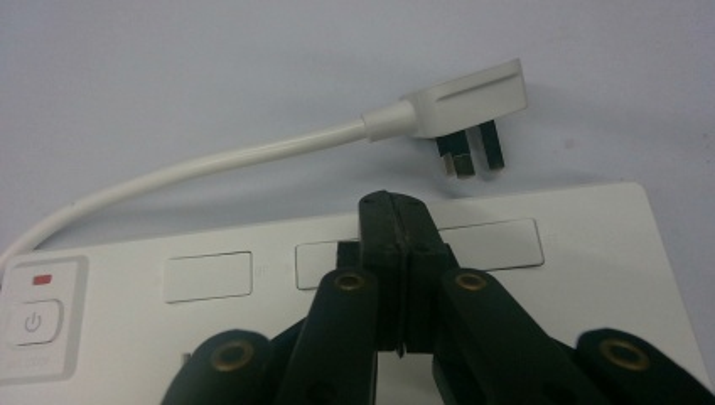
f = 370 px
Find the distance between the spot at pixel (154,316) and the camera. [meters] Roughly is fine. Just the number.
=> 0.12
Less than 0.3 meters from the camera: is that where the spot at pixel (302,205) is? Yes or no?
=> Yes.
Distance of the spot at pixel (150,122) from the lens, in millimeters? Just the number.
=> 168
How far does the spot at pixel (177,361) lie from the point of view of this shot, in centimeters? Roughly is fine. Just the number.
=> 11
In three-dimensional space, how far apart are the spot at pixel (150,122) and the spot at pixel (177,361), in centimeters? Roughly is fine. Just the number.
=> 11
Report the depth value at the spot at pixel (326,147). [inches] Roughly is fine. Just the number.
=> 5
